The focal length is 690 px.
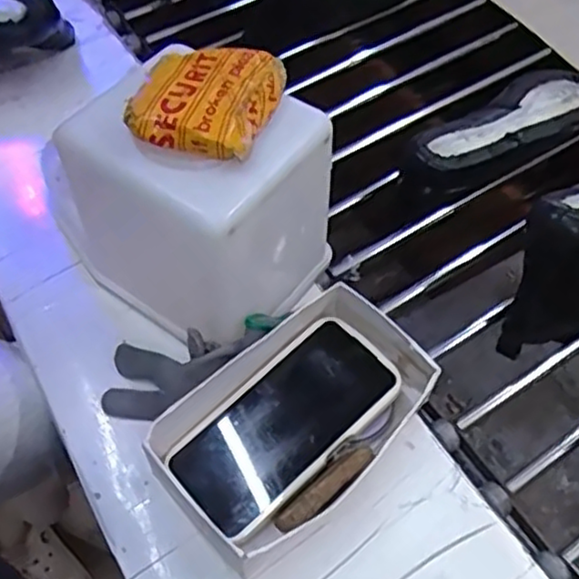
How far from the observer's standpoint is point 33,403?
542 mm

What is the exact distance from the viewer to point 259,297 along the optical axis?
52.6 cm

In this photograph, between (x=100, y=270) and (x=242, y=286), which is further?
(x=100, y=270)

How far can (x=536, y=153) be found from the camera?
71.1cm

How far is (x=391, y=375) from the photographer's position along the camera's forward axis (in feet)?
1.62

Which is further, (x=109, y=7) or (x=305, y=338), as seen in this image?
(x=109, y=7)

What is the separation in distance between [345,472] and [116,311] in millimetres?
236

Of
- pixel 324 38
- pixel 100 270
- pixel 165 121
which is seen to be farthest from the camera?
pixel 324 38

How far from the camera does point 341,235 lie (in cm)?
66.1

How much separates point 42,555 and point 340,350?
0.87 metres

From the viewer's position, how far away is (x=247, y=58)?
0.46 meters

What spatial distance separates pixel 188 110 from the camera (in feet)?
1.42

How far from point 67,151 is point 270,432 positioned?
249 millimetres

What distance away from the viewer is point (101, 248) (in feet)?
1.85

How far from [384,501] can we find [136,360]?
208 mm

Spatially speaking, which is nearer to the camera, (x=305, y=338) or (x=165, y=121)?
(x=165, y=121)

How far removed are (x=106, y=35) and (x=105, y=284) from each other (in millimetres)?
374

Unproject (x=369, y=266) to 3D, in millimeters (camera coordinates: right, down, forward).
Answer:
(75, -22, 657)

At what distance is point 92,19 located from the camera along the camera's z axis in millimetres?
815

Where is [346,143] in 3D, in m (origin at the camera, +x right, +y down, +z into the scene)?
(0.061, -0.157, 0.744)

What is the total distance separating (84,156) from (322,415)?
25.1 cm

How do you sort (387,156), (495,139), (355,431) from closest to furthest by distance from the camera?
(355,431)
(495,139)
(387,156)

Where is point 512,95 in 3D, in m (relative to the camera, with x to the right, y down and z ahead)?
(0.224, -0.196, 0.701)
